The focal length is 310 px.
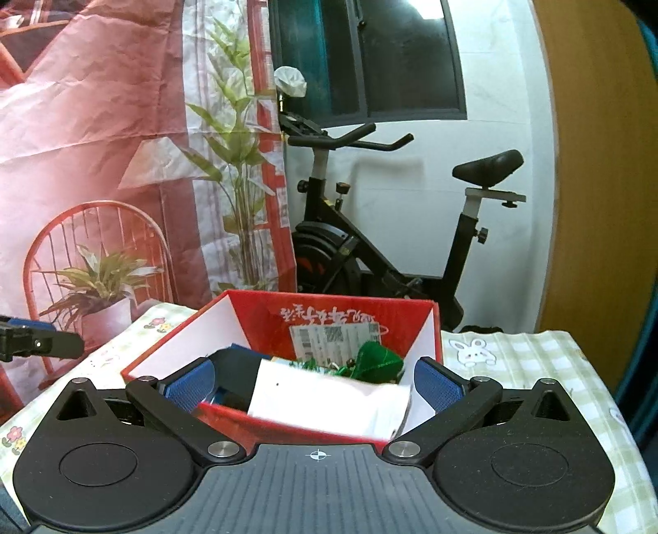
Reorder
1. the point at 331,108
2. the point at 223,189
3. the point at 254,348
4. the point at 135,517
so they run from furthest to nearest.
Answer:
the point at 331,108, the point at 223,189, the point at 254,348, the point at 135,517

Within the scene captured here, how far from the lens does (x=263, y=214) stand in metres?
1.027

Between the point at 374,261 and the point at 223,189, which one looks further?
the point at 374,261

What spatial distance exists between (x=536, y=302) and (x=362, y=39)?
4.698 ft

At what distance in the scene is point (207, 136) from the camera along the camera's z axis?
30.68 inches

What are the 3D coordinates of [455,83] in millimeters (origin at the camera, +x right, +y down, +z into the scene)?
(615, -895, 1028)

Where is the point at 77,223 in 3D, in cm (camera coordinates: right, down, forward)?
(-53.3, -14.3, 52.5)

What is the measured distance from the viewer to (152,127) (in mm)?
630

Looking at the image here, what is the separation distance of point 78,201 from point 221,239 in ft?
1.509

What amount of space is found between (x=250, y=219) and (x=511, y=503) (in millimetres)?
1017

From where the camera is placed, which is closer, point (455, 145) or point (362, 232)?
point (455, 145)

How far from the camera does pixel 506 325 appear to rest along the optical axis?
1.170 meters

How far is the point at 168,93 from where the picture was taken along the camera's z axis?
63.6cm

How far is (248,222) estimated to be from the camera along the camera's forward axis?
97.8 cm

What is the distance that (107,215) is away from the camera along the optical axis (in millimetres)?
588

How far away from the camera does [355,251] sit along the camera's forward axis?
3.809ft

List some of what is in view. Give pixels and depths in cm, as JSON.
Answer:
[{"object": "printed backdrop", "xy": [103, 164], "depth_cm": 54.8}, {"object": "exercise bike", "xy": [371, 254], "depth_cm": 112.9}, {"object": "white cloth", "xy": [329, 399], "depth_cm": 28.4}]

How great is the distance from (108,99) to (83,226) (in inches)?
12.39
